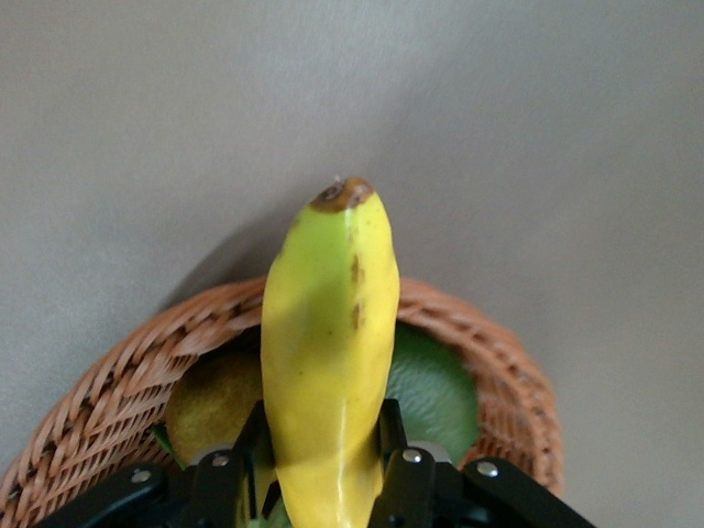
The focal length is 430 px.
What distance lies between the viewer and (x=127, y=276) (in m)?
0.212

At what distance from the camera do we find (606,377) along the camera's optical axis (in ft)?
0.932

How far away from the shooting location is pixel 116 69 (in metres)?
0.188

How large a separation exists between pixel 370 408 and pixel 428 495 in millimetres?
35

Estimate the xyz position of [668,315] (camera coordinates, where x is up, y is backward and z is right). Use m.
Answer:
(-0.033, -0.279, 0.208)

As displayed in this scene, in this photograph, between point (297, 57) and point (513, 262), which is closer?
point (297, 57)

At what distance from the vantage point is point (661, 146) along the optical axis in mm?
245

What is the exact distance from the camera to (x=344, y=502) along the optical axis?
0.133 m

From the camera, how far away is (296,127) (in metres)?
0.208

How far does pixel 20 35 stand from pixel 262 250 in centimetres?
13.6

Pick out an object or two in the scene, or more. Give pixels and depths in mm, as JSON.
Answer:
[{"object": "yellow banana", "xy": [330, 330], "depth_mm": 113}]

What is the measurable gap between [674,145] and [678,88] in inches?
1.24

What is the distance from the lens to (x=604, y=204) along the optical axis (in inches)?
9.79

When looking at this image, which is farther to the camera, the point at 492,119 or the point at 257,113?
the point at 492,119

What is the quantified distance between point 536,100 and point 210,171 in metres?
0.173

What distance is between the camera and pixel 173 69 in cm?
19.2

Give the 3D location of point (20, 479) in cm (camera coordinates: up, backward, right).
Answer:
(-8.6, -17.0, -13.4)

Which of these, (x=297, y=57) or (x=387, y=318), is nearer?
(x=387, y=318)
